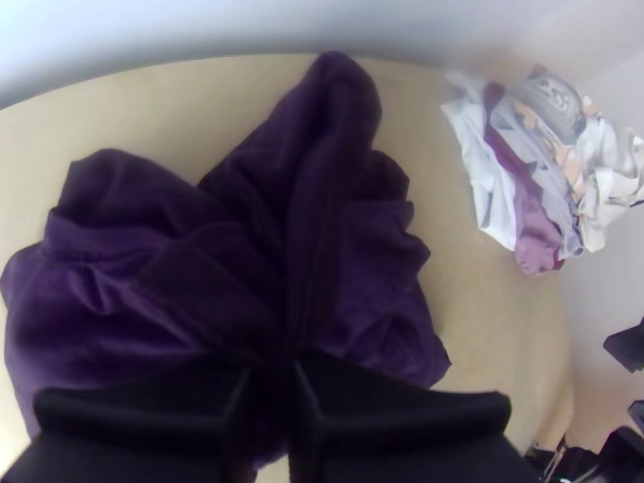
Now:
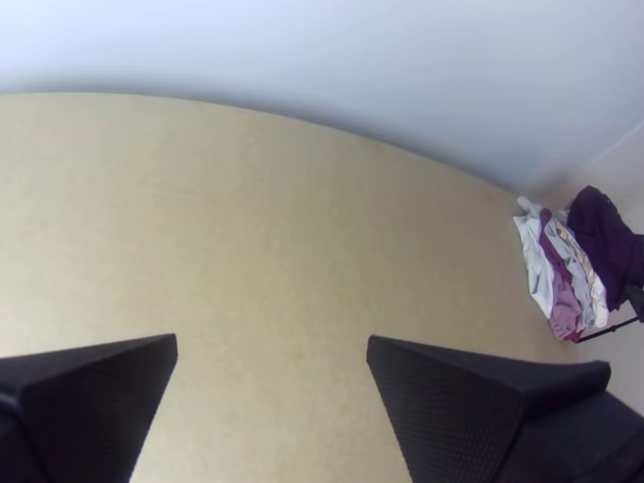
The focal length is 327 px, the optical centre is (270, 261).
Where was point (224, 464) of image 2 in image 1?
out of view
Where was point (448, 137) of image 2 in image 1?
[311, 9]
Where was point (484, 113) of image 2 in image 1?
out of view
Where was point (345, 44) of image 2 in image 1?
out of view
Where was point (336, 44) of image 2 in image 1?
out of view
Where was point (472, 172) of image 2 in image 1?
[374, 47]
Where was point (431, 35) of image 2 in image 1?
out of view
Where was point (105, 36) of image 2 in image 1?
out of view
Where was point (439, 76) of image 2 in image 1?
out of view
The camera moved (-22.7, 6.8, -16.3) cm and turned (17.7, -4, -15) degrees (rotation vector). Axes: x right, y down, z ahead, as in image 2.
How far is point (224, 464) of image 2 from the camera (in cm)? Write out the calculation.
In image 1: out of view, so can't triangulate
Depth by eye ≈ 23.3 cm
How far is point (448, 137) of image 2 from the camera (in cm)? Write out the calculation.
In image 1: (311, 9)
Lens distortion: too large to triangulate
Depth by eye ≈ 60.0 cm
